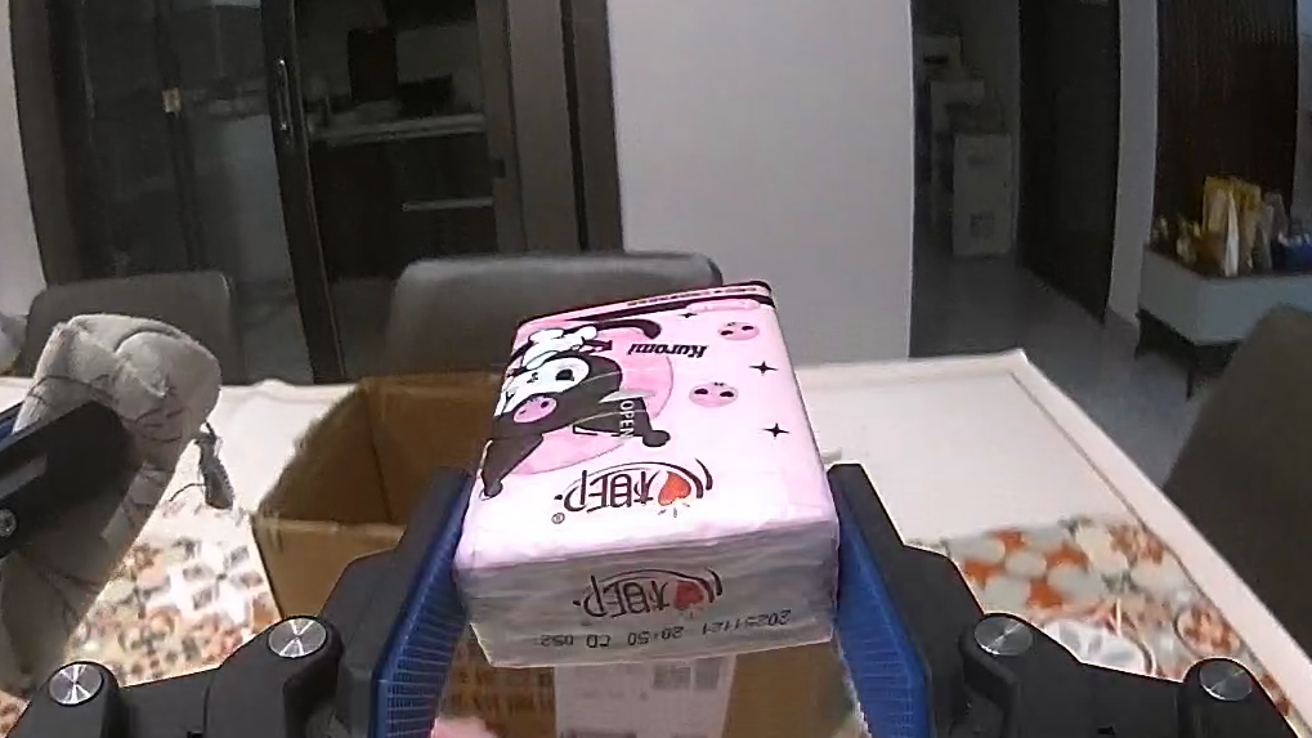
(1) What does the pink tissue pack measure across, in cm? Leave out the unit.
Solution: 5.0
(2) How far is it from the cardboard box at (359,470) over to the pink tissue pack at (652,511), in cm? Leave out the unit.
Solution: 34.5
